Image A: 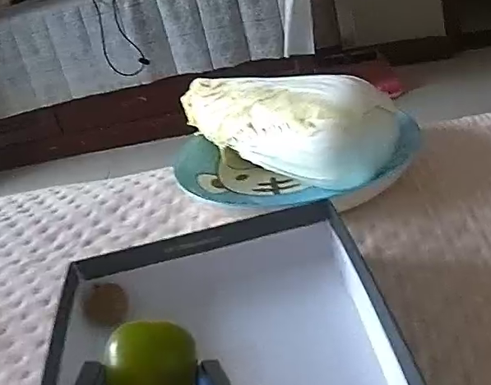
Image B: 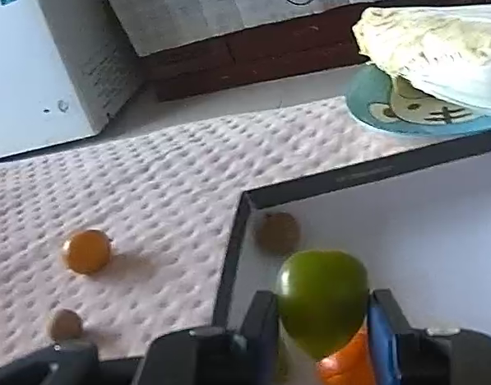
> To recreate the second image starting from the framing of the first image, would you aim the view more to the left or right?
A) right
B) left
B) left
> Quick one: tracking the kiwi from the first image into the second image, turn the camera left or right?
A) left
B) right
B) right
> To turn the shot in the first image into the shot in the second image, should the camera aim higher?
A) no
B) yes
A) no
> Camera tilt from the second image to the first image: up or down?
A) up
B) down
A) up
